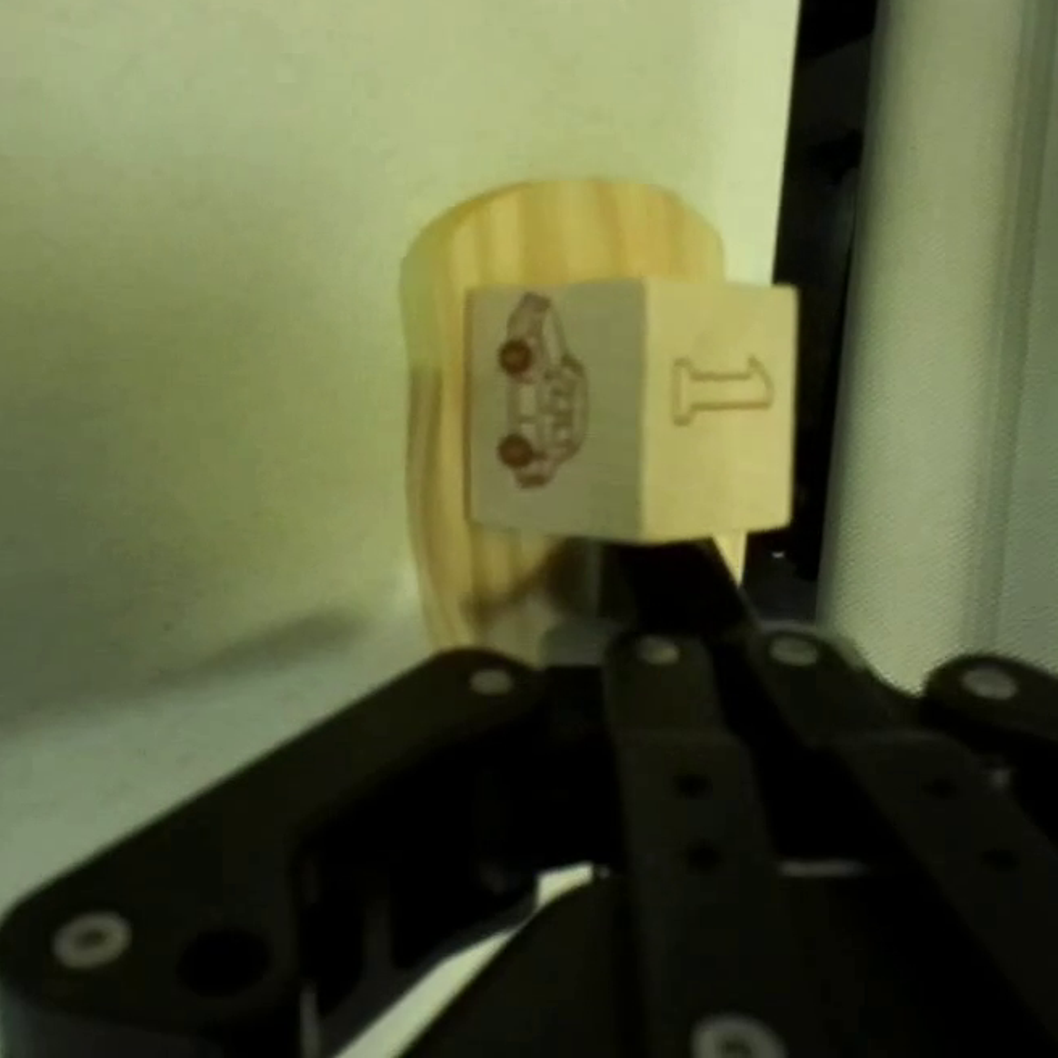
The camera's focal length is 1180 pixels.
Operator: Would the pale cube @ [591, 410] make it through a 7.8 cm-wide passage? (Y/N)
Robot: Y
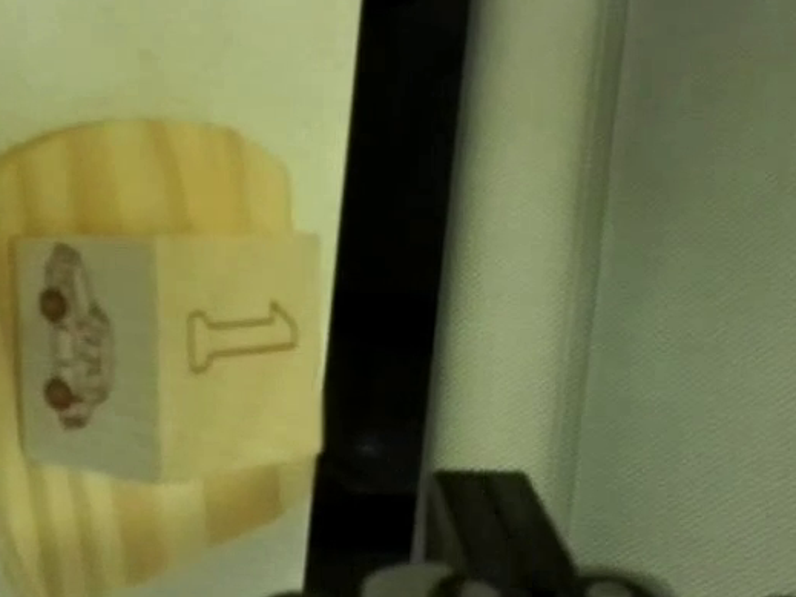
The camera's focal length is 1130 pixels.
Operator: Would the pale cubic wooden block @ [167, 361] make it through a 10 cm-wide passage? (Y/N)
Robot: Y
